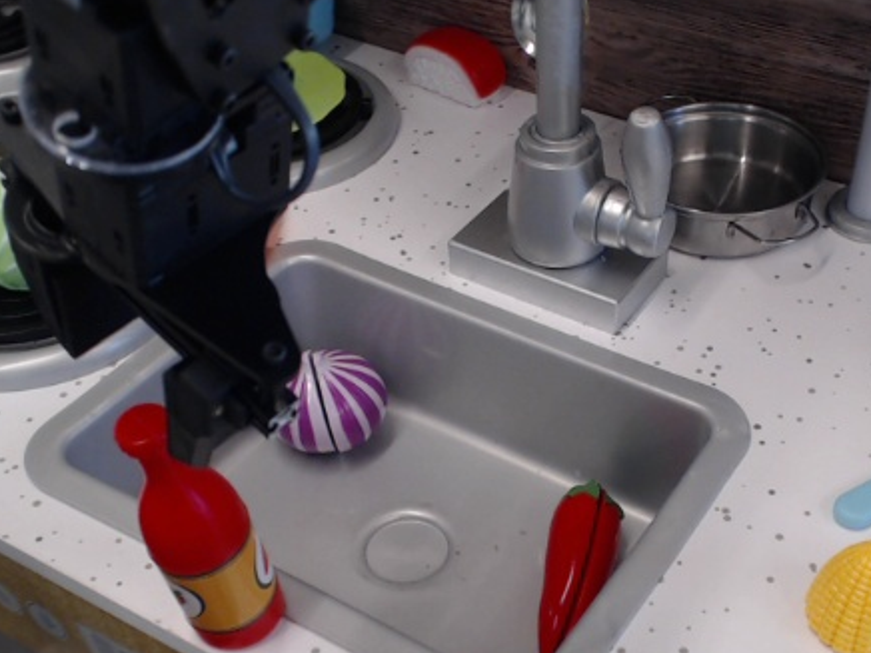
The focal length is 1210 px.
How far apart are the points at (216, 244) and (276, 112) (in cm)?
3.8
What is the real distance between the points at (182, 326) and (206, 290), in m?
0.01
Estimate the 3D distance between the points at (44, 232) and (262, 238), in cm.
5.6
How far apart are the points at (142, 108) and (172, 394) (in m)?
0.09
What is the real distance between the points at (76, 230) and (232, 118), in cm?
5.3
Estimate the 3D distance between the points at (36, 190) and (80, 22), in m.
0.10
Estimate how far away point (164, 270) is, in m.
0.28
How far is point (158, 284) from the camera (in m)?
0.28
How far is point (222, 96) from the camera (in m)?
0.23
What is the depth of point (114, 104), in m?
0.23
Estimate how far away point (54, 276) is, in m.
0.32
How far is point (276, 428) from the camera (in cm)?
30.0
